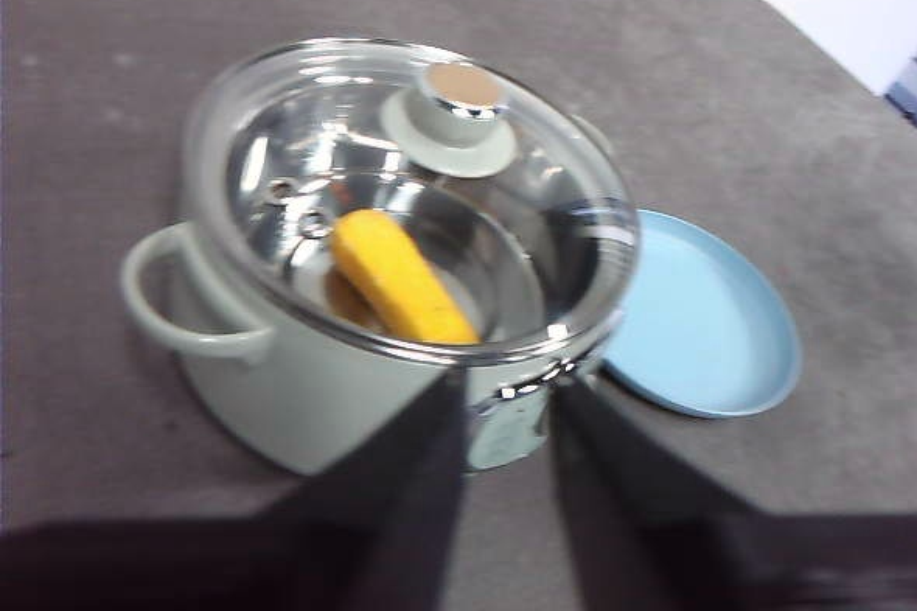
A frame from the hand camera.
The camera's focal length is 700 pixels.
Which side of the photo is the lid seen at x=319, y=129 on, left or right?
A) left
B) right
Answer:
A
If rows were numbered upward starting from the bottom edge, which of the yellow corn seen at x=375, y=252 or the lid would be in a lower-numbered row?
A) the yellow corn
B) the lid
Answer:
A
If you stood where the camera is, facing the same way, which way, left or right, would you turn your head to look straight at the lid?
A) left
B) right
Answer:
A
